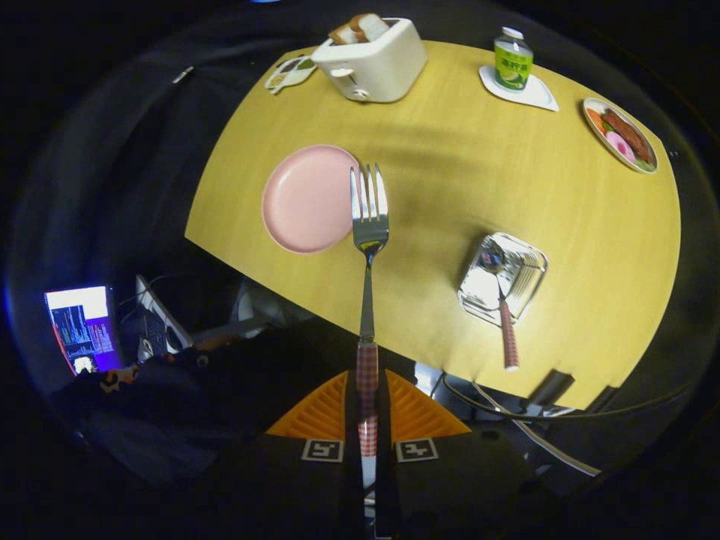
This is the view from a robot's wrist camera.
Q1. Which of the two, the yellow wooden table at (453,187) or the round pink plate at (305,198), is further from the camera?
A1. the round pink plate

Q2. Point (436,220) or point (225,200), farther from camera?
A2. point (225,200)

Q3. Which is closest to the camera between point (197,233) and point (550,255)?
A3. point (550,255)

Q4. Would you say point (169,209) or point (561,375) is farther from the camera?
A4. point (169,209)

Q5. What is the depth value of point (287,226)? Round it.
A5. approx. 43 centimeters

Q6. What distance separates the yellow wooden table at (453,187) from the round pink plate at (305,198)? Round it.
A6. approx. 25 centimeters

